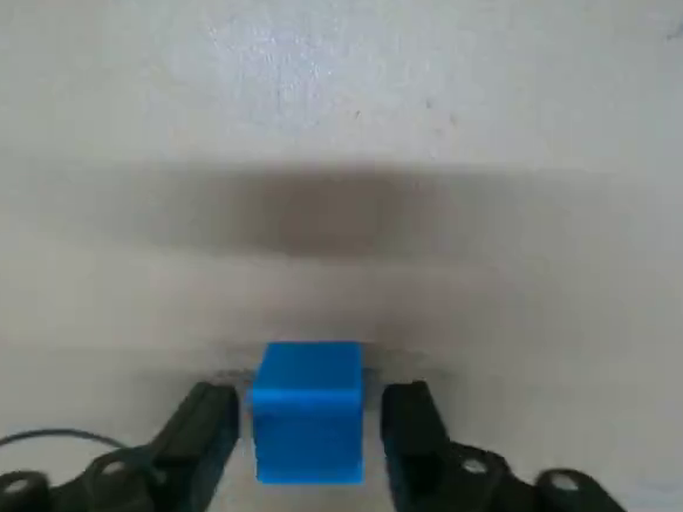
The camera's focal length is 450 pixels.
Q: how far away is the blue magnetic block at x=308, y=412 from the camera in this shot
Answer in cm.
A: 14.0 cm
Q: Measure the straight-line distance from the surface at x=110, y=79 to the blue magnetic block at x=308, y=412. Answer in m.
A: 0.125 m
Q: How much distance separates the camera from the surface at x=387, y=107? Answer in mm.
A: 148 mm
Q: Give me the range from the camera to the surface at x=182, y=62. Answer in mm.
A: 145 mm
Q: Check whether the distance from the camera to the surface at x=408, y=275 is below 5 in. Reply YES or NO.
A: NO
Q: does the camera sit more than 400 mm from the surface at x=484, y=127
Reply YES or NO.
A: NO
